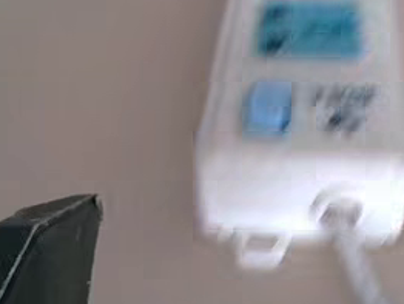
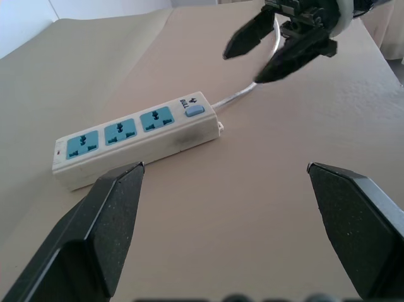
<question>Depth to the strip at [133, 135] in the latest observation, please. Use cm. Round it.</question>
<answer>28 centimeters.</answer>
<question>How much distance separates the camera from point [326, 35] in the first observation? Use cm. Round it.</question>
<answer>21 centimeters.</answer>
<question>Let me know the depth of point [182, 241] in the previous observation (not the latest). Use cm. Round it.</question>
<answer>20 centimeters.</answer>
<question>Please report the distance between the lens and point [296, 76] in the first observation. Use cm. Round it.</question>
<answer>19 centimeters.</answer>
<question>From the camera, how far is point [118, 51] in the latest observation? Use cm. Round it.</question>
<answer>54 centimeters.</answer>
